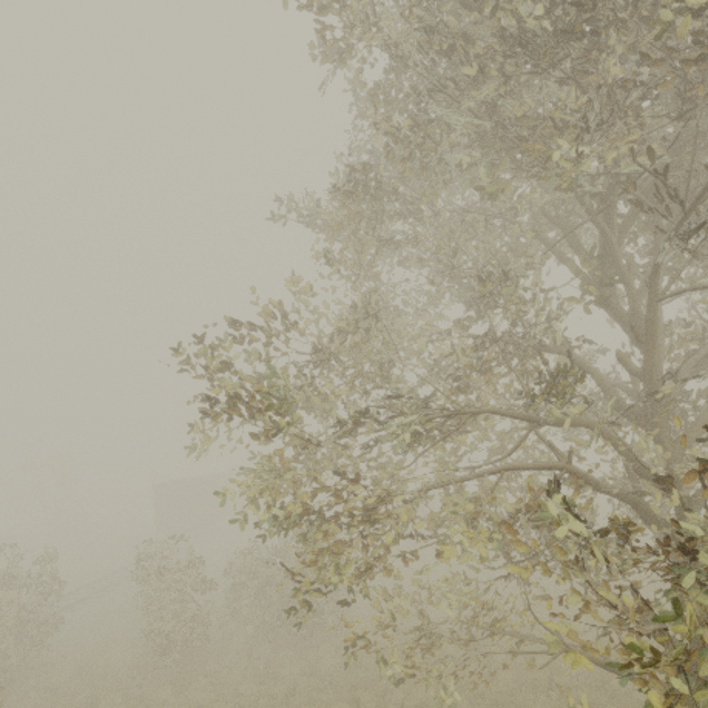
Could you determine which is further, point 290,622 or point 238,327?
point 290,622

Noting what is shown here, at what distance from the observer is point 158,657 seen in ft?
50.0

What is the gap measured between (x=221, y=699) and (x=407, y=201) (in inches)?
535

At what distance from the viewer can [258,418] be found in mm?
5577

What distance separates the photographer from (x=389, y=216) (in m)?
9.36

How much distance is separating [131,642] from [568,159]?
72.1 ft

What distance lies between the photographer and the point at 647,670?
8.14 feet

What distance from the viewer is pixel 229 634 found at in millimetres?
17530

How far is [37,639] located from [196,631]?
5.07m

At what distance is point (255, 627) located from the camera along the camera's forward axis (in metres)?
17.7

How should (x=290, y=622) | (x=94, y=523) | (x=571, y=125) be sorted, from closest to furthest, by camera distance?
1. (x=571, y=125)
2. (x=290, y=622)
3. (x=94, y=523)

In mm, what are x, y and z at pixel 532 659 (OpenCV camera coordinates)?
(2887, 4934, 7325)

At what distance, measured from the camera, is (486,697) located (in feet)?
35.9

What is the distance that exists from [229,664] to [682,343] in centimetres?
1562

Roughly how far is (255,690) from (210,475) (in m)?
31.7

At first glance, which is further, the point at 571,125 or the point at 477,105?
the point at 477,105

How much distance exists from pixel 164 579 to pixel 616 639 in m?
13.8

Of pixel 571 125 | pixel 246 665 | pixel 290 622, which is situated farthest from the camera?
pixel 290 622

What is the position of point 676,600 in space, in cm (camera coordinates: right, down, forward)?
(173, 133, 242)

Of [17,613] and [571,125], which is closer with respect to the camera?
[571,125]

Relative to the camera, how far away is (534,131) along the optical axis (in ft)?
17.3

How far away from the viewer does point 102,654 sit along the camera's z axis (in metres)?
17.7
